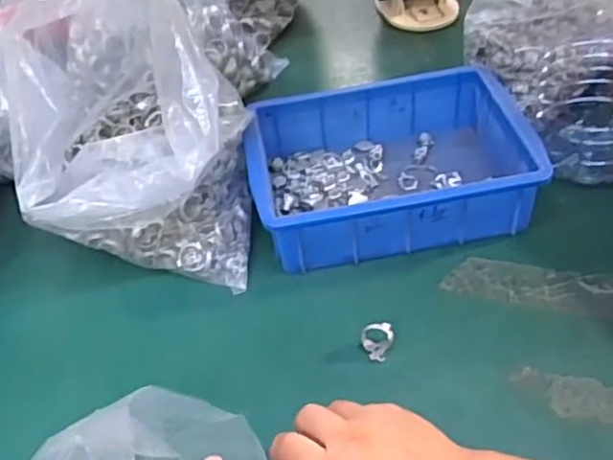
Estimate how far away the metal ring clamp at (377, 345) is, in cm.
49.5
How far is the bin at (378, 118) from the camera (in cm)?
60.3
